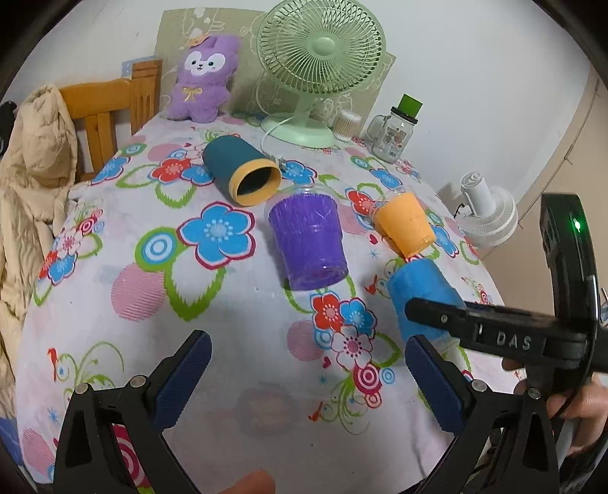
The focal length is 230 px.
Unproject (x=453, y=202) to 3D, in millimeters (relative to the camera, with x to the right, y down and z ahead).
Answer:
(672, -286, 883)

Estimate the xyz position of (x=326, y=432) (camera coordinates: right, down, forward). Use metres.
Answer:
(0.015, 0.129, 0.146)

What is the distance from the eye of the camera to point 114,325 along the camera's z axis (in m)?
0.141

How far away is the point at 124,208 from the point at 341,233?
9.98 inches

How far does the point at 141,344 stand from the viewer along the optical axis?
5.62 inches

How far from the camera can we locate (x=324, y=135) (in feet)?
1.506

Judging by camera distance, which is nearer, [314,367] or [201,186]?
[314,367]

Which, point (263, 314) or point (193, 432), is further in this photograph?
point (263, 314)

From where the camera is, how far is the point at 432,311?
0.473ft

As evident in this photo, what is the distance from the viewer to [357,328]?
0.214 meters

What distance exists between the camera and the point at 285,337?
0.618 feet

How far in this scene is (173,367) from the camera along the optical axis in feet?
0.246

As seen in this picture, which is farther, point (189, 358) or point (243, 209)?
point (243, 209)

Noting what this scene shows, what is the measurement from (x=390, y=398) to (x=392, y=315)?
90 millimetres

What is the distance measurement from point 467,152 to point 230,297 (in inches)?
37.90

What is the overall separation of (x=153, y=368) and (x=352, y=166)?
462 mm

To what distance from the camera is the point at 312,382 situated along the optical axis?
17.0cm

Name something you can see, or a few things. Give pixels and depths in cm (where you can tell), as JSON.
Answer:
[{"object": "blue cup", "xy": [422, 293], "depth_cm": 17.2}, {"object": "orange cup", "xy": [407, 224], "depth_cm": 27.3}, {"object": "purple cup", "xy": [310, 243], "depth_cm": 19.0}, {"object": "purple plush toy", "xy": [201, 76], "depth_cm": 32.0}, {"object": "glass jar mug", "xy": [397, 133]}, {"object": "wooden chair", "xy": [110, 110]}]
